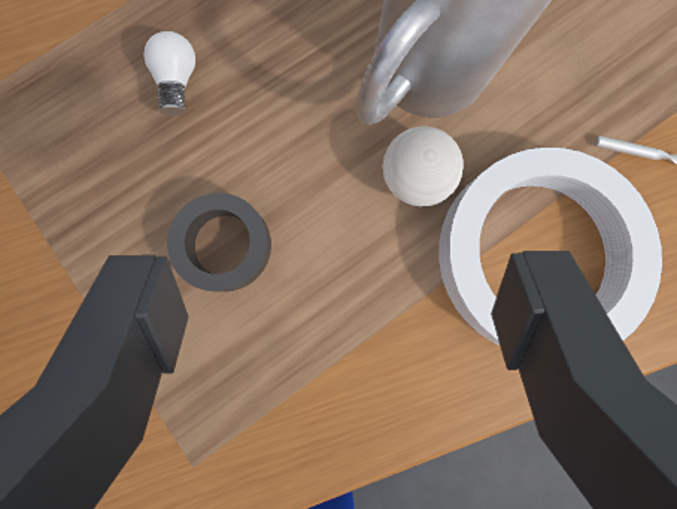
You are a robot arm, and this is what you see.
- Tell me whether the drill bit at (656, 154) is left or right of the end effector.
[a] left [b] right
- [b]
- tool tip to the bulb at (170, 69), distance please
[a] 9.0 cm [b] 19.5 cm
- [b]
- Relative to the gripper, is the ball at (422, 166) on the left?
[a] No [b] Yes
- [a]
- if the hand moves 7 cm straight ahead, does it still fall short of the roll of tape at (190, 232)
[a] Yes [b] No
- [a]
